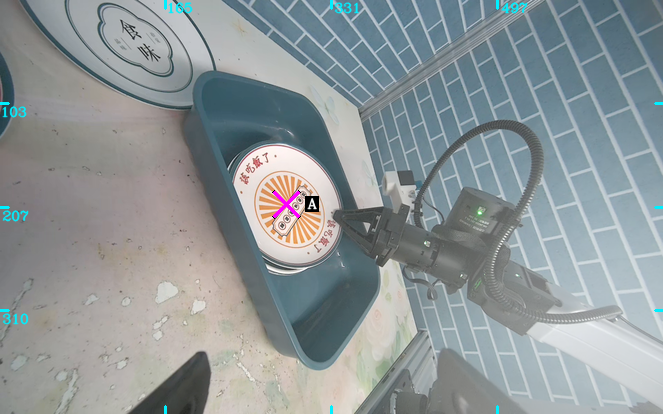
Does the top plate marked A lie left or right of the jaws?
From what I can see, left.
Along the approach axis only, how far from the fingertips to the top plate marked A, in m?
0.251 metres from the fingertips.
